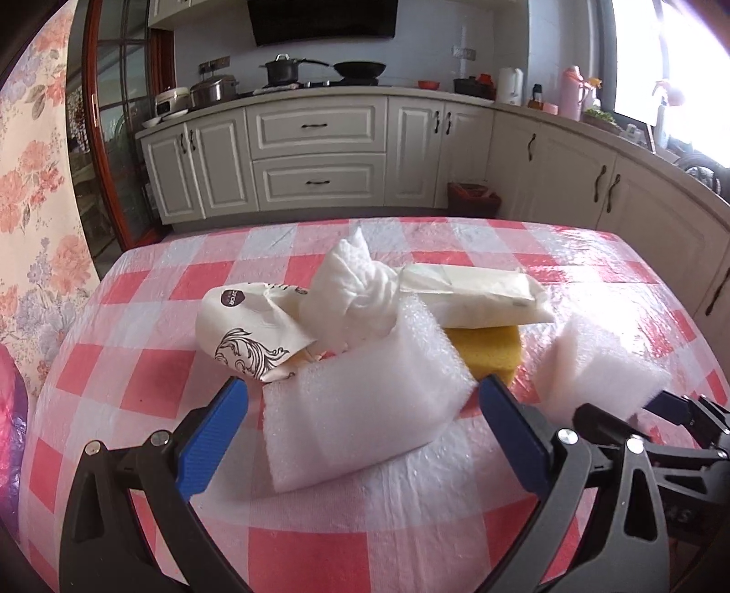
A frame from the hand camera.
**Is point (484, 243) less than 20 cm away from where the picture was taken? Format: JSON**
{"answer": false}

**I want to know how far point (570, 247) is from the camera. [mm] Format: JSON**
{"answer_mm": 291}

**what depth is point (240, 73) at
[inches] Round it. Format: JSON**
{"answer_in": 51}

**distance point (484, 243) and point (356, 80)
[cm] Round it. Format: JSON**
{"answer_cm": 149}

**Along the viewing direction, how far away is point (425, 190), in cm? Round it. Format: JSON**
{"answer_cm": 147}

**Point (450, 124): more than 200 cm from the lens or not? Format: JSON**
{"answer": false}

